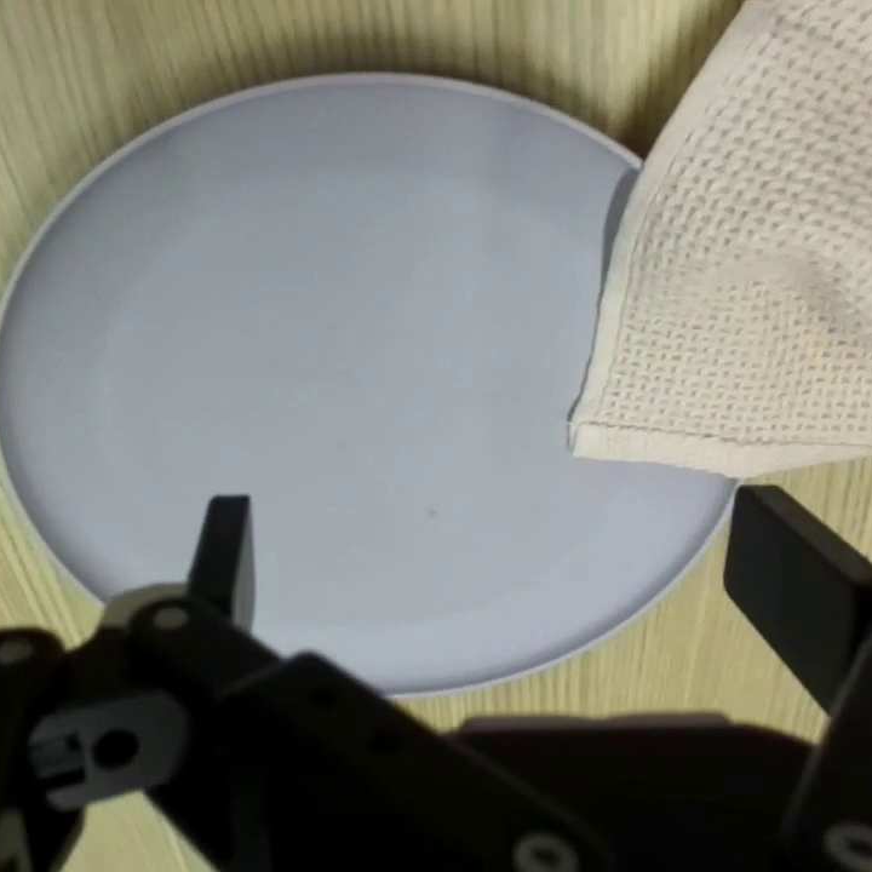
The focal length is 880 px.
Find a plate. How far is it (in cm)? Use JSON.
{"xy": [328, 340], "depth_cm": 30.1}
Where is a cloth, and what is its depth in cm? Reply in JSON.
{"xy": [852, 265], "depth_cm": 23.1}
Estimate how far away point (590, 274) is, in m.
0.281
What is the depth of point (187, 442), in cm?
33.1
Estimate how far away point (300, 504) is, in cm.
34.5
